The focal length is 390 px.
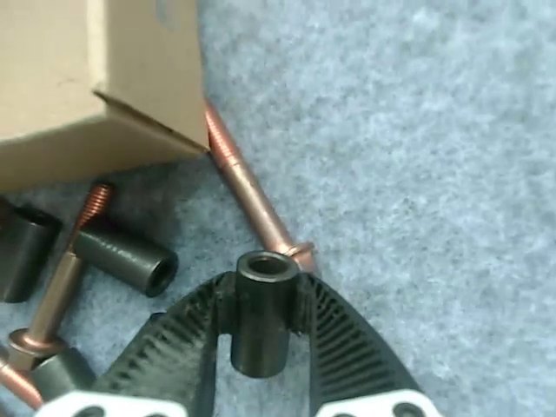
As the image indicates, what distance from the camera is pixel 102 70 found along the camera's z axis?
94mm

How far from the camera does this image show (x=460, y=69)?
0.13m

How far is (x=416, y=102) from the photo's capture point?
0.13m

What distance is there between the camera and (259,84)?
0.15m

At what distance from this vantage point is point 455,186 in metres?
0.13

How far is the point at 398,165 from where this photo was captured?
0.13m

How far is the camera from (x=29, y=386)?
0.15 m

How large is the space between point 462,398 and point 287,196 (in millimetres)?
87

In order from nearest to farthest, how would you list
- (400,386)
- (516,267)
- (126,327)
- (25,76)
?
1. (400,386)
2. (25,76)
3. (516,267)
4. (126,327)

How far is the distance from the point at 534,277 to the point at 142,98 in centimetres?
12.7

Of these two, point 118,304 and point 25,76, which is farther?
point 118,304

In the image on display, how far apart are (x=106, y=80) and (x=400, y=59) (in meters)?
0.09

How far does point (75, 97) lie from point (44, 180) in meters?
0.07

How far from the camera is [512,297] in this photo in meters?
0.12

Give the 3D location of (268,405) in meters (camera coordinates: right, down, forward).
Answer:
(-0.007, 0.069, 0.139)

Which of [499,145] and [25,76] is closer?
[25,76]

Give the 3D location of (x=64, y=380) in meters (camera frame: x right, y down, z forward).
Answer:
(-0.081, 0.062, 0.143)

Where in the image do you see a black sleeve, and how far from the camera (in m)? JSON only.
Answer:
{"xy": [261, 334], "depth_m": 0.112}
